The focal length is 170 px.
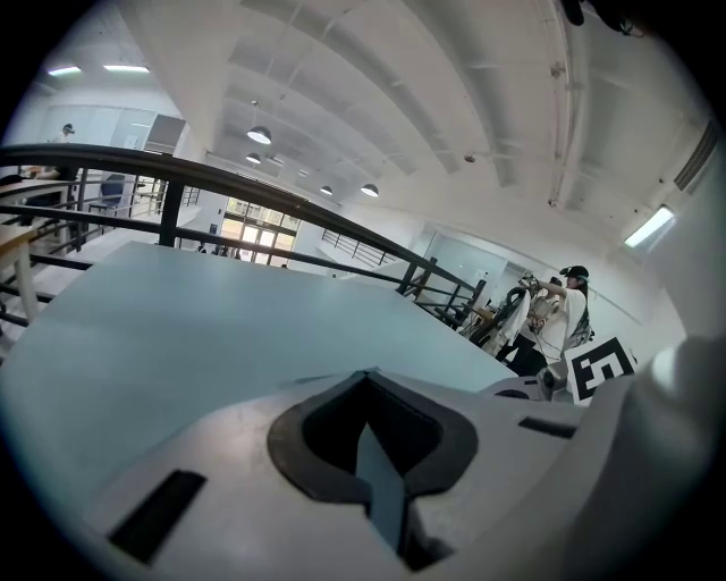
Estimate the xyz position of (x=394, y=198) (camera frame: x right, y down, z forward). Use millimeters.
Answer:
(909, -2798, 4950)

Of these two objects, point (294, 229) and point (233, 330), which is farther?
point (294, 229)

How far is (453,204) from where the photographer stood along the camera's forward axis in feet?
12.661

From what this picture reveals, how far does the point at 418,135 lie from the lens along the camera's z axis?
2.931m

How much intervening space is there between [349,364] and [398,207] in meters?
5.381

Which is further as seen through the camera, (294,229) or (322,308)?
(294,229)

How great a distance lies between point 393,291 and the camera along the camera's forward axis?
105.2cm

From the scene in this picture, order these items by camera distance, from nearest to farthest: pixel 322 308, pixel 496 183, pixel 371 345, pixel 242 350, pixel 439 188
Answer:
pixel 242 350 < pixel 371 345 < pixel 322 308 < pixel 496 183 < pixel 439 188

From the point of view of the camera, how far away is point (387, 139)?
336.1cm

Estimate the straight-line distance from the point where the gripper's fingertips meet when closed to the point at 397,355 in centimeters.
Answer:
28.6

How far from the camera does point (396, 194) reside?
489.8cm

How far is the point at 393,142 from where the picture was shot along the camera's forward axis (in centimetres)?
341.7

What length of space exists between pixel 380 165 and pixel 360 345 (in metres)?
5.591

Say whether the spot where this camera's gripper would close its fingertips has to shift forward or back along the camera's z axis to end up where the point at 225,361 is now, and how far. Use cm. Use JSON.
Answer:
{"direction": "forward", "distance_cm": 6.7}

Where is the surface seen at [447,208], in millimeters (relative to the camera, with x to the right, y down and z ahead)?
(2138, -2062, 3965)

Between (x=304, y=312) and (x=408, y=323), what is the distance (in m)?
0.377

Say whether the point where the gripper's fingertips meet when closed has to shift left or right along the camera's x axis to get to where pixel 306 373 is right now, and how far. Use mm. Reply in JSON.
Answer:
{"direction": "left", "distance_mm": 92}

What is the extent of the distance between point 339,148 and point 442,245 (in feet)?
14.545

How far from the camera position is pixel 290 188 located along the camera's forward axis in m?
5.582

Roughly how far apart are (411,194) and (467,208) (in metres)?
1.700

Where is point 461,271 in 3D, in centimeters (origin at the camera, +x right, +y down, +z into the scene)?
(306.1, -50.4, 503.5)

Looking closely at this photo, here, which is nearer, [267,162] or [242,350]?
[242,350]

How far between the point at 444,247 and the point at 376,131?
4017 mm

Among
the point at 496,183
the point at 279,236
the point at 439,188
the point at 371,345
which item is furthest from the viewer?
the point at 279,236

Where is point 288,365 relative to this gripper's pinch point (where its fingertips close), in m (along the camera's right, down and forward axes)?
(-0.119, 0.061, 0.114)

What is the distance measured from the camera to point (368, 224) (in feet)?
19.261

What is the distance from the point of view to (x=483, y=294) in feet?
15.060
